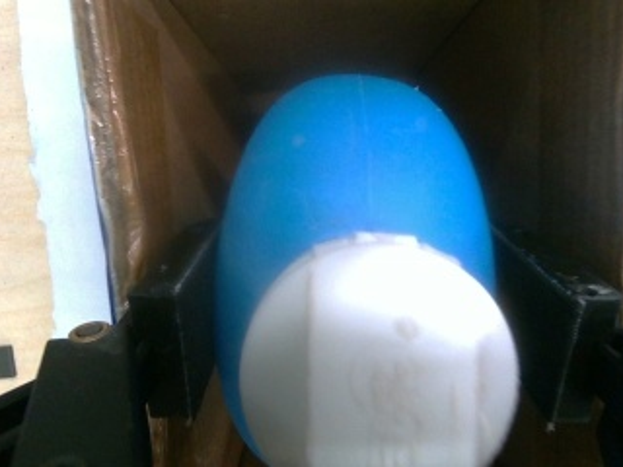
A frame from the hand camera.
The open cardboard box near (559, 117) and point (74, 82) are 246 mm apart.
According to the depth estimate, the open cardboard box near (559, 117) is 92 mm from the camera.
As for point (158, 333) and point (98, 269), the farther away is point (98, 269).
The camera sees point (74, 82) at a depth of 238 mm.
